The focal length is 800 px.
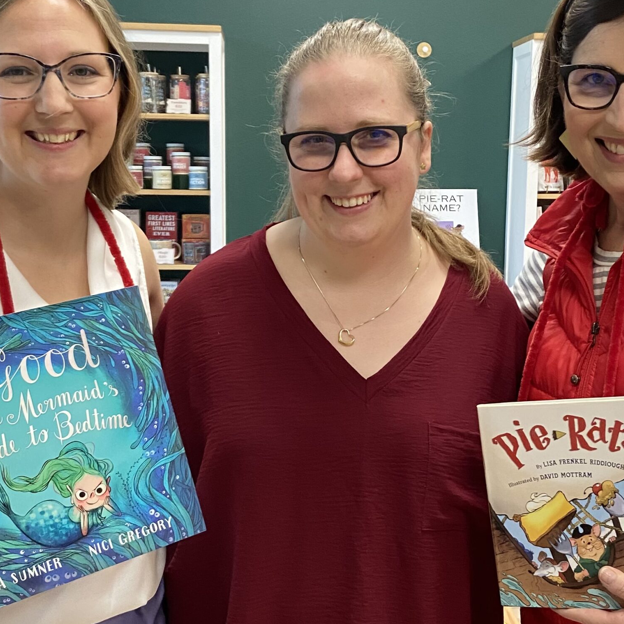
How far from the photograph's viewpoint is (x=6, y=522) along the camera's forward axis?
1011 millimetres

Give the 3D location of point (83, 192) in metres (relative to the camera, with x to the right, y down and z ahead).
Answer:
(-0.35, -0.19, 1.26)

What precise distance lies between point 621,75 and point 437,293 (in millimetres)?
425

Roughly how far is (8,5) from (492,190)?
3.86m

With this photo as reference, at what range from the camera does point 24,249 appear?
1.22 m

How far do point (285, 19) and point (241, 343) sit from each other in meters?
3.71

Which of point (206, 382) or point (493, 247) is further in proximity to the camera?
point (493, 247)

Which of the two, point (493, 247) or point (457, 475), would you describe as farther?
point (493, 247)

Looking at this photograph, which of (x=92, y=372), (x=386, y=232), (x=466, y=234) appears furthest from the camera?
(x=466, y=234)

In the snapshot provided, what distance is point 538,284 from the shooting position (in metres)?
1.40

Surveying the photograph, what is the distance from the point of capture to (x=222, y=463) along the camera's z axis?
1219 mm

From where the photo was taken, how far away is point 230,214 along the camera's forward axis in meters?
4.72

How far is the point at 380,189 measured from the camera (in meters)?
1.23

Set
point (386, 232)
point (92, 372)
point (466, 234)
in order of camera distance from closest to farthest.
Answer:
point (92, 372) → point (386, 232) → point (466, 234)

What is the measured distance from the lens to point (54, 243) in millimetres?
1251

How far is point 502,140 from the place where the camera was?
470cm

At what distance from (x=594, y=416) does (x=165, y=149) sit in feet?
12.6

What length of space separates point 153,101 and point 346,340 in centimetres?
332

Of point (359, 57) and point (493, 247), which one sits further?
point (493, 247)

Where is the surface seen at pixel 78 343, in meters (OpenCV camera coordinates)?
(-0.31, 0.04, 1.08)

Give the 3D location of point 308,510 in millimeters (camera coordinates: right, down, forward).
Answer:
(-5, 296, 1194)

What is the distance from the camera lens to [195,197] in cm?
464

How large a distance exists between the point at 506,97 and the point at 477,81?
7.7 inches
